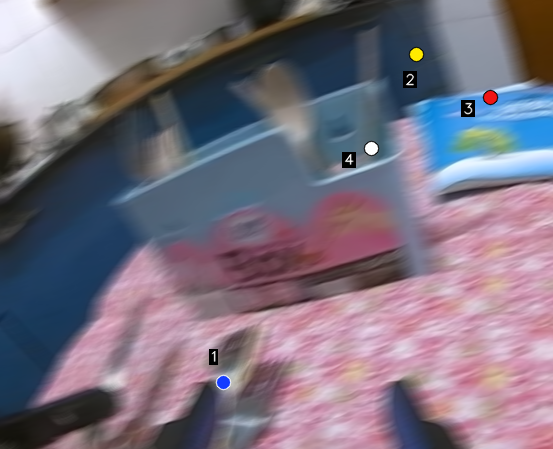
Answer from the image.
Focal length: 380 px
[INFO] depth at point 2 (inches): 45.4
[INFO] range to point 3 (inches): 16.7
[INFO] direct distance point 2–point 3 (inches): 34.1
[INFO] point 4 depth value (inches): 9.2
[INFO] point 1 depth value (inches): 8.0
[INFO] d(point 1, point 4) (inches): 6.7
